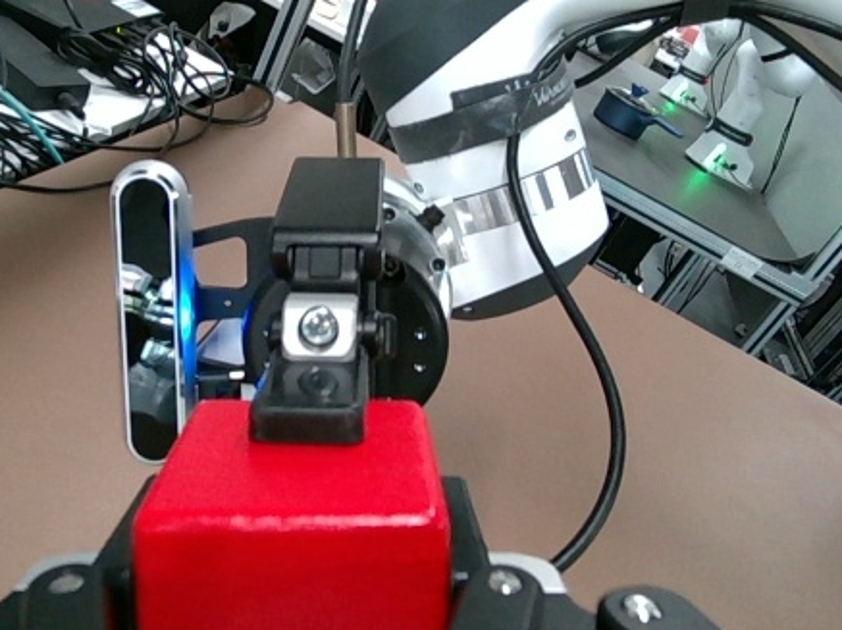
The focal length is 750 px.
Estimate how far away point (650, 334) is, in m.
1.119
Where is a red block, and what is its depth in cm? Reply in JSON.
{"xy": [295, 561], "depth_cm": 10.9}
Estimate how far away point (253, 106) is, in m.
1.207
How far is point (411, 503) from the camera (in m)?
0.114
